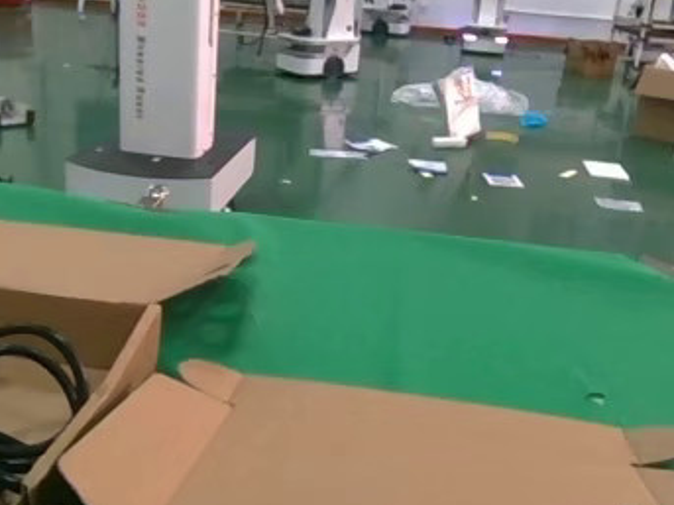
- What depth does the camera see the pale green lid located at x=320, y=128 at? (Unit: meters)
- No pale green lid in view, so I can't say.
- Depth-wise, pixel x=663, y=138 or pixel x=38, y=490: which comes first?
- Pixel x=38, y=490
